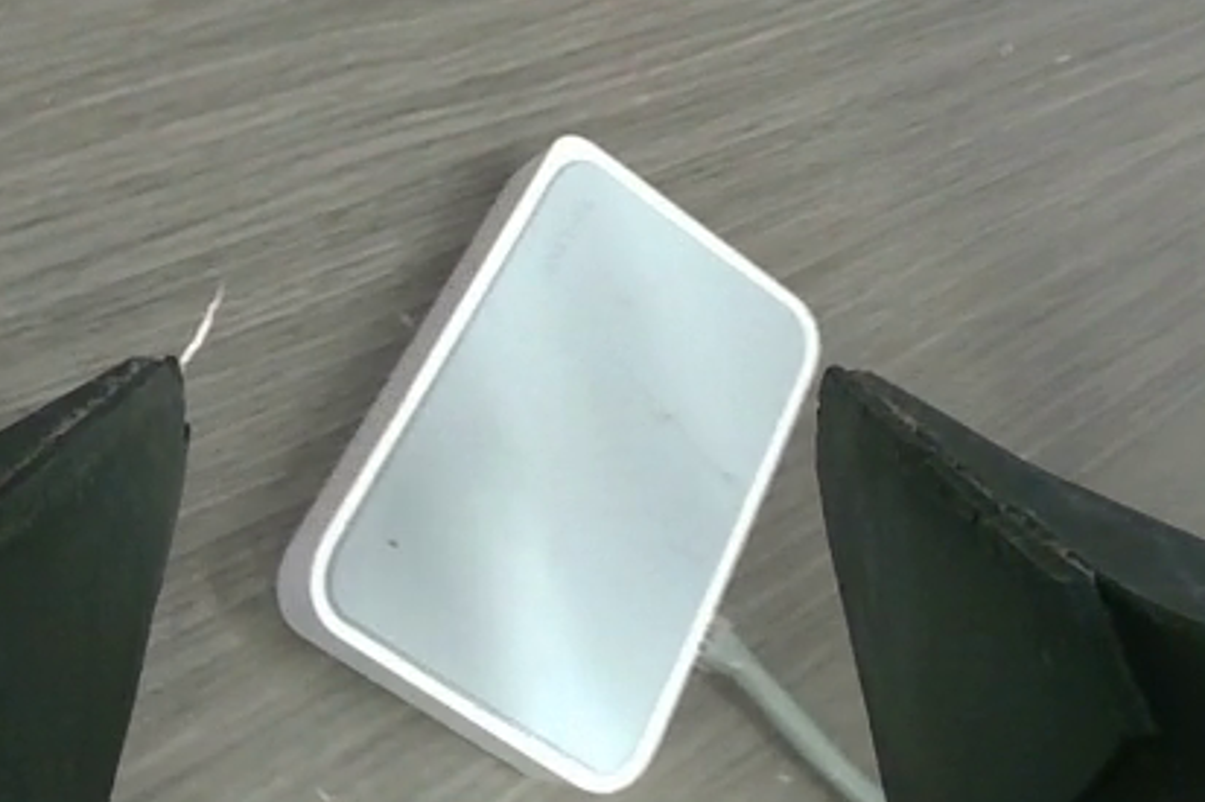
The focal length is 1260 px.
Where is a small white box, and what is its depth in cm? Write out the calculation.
Pixel: (514, 546)
Endpoints: (432, 717), (716, 238)
Size in pixels = sqrt((716 - 432)**2 + (717 - 238)**2) = 557 px
Real size ~ 10.4 cm
Depth = focal length * real size / size in pixels = 1260 * 10.4 / 557 = 23.5 cm
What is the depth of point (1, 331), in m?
0.210
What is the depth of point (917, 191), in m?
0.312
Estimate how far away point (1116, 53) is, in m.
0.361
